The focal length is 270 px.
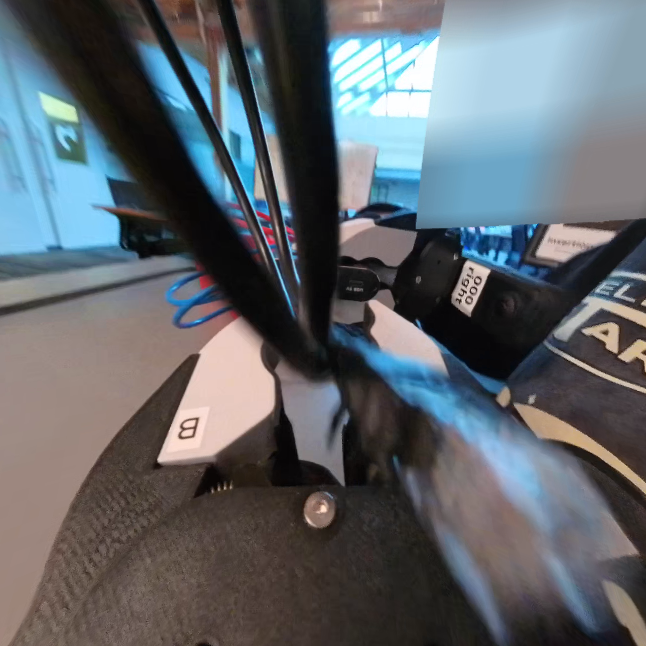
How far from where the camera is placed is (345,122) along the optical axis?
4.934m

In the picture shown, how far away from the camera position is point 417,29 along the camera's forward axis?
315.2cm

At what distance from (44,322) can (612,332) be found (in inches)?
23.76

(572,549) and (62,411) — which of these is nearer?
(572,549)

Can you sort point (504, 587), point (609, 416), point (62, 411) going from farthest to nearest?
point (62, 411)
point (609, 416)
point (504, 587)

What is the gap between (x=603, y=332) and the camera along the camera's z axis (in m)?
0.178

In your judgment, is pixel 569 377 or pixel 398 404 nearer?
pixel 398 404

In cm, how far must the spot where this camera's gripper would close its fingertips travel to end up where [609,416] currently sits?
17.2

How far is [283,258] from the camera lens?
112 millimetres

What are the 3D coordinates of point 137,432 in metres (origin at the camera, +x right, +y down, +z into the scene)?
(-0.046, 0.027, 0.067)

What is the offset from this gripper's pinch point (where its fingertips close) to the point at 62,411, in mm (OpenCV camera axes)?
(-218, 84, 83)

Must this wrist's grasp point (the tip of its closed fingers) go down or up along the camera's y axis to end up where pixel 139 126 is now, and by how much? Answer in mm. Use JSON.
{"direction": "up", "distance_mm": 20}

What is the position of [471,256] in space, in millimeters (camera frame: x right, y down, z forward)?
(126, -56, 230)

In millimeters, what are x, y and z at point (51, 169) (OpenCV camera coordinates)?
(-3764, -2123, 3755)

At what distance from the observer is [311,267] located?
0.065m

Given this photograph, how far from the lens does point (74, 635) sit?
3.7 cm

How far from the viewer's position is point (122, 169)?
0.170 ft

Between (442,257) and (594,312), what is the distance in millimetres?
107

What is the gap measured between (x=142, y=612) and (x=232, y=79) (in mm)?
6365

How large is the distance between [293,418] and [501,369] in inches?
7.60

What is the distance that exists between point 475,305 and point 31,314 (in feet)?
1.876

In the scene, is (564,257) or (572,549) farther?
(564,257)

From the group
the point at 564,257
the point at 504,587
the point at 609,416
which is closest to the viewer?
the point at 504,587

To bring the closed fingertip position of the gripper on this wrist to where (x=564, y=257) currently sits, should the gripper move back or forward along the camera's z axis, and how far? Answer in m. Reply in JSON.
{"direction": "forward", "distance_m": 0.421}

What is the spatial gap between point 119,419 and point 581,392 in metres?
0.339

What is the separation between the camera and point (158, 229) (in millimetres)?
2655

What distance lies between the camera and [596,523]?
0.436 ft
